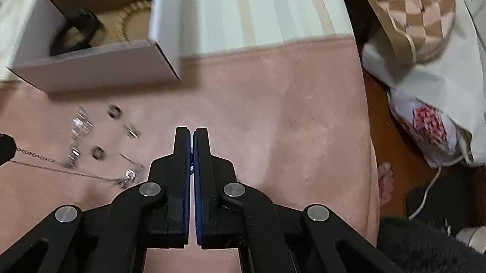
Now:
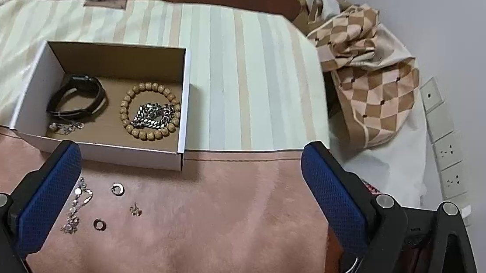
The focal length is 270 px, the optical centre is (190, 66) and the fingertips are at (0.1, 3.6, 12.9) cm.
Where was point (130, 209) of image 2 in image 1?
[128, 130]
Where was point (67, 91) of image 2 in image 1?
[67, 32]
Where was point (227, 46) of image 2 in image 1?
out of view
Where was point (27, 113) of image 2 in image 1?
[25, 53]
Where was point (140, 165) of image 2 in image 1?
[134, 81]
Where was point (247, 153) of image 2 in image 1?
[250, 48]
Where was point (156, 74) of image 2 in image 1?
out of view
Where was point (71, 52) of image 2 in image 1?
out of view
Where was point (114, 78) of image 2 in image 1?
[111, 10]
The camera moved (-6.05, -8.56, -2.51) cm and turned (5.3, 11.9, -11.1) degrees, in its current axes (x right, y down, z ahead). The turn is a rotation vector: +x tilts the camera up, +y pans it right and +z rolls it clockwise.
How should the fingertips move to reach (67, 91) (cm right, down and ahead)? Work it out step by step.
In image 1: (67, 32)
Lens distortion: too large to triangulate
Estimated depth ≈ 32.0 cm
Right of the camera ≈ -15.9 cm
Down from the camera ≈ 3.2 cm
Offset = (right, down, depth) - fingertips = (-15.9, 3.2, 32.0) - (0.1, 3.6, 12.9) = (-16.0, -0.4, 19.1) cm
Between the fingers? no
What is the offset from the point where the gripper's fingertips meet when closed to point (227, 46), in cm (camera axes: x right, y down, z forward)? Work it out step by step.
In image 1: out of view, so can't triangulate
Estimated depth ≈ 38.4 cm
Right of the camera = (x - centre x) · depth / focal length = (227 - 190) · 38.4 / 270 = 5.3 cm
Down from the camera = (y - centre y) · depth / focal length = (46 - 66) · 38.4 / 270 = -2.8 cm
Offset = (right, down, depth) - fingertips = (5.3, -2.8, 38.4) - (0.1, 3.6, 12.9) = (5.2, -6.4, 25.5) cm
Between the fingers? no
